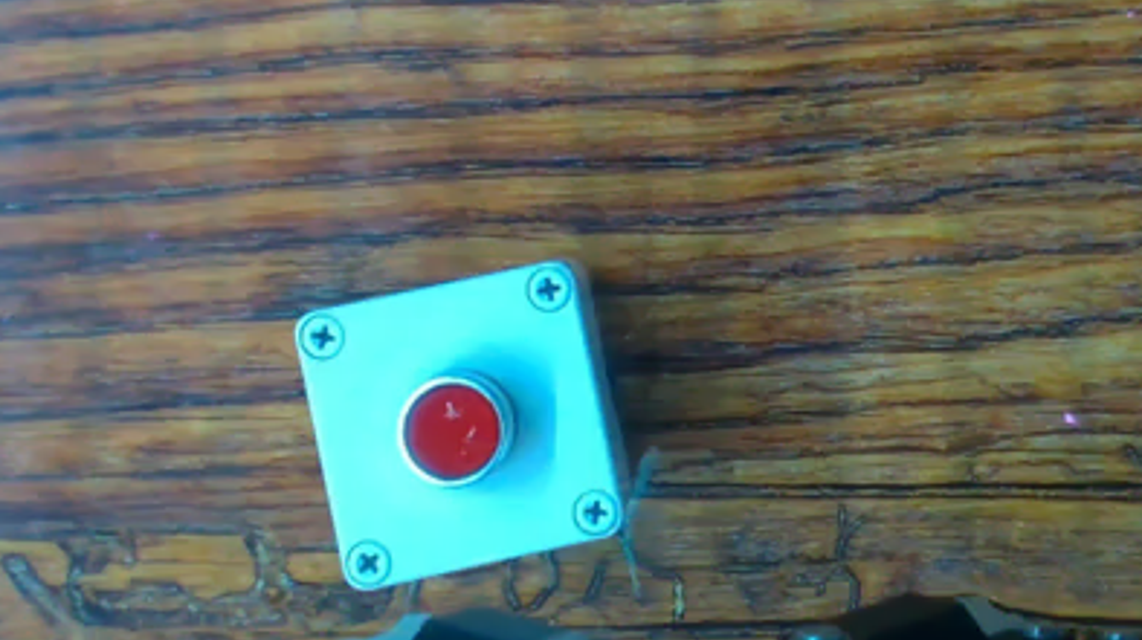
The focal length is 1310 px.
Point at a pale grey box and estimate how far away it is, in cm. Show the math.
Pixel: (543, 366)
Endpoints: (323, 467), (613, 409)
Size in the image = √((613 - 323)² + (467 - 409)²) = 296 px
True size ≈ 7.3 cm
Depth = focal length × true size / size in the image = 1310 × 7.3 / 296 = 32.3 cm
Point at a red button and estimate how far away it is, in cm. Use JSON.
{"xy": [450, 430], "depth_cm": 31.5}
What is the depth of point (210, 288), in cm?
40.8
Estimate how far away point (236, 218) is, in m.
0.408
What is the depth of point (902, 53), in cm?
41.0
